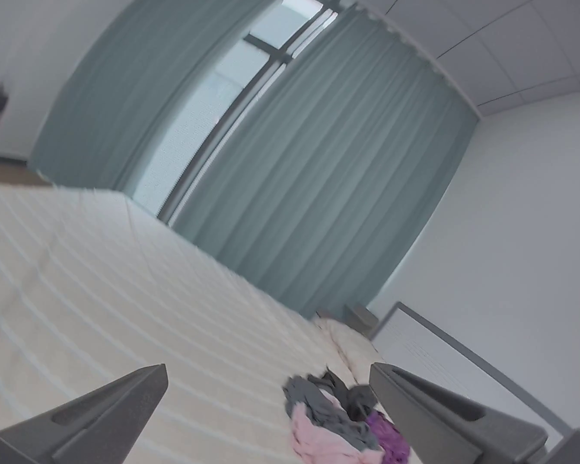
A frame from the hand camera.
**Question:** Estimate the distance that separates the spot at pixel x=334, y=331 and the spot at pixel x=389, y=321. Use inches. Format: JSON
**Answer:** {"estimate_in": 19.0}

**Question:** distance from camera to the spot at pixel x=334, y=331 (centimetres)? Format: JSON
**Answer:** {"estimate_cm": 127.2}

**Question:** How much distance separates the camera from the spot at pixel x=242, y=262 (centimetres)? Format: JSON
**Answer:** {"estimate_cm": 159.4}

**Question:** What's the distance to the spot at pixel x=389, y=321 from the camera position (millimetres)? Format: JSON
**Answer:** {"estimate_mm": 1458}

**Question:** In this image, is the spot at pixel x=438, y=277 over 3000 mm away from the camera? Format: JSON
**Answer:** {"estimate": false}

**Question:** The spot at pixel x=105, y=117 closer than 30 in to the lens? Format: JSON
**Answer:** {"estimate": false}

